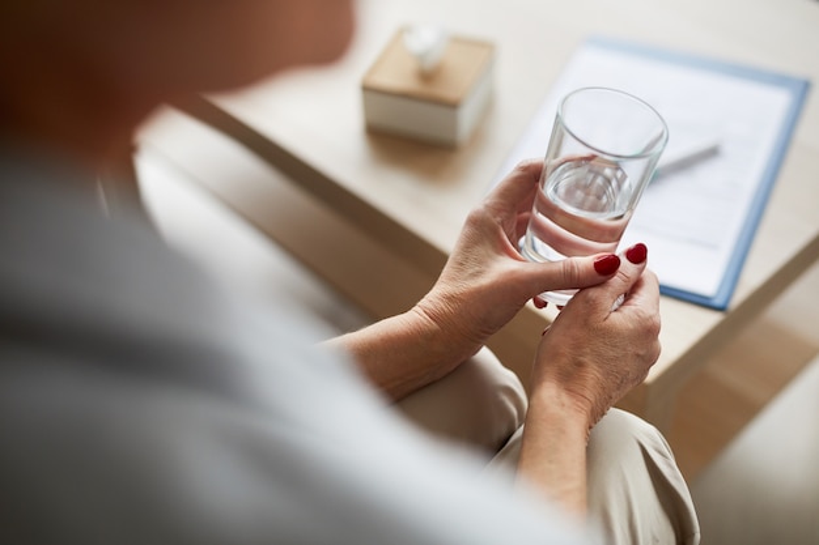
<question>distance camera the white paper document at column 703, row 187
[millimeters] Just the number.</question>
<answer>1179</answer>
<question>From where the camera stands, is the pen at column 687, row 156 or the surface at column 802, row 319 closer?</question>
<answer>pen at column 687, row 156</answer>
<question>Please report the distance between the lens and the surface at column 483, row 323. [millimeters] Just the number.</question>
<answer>1033</answer>
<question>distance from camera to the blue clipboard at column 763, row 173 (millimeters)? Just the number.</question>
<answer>1189</answer>
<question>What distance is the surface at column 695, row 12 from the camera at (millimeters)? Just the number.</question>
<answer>1355</answer>
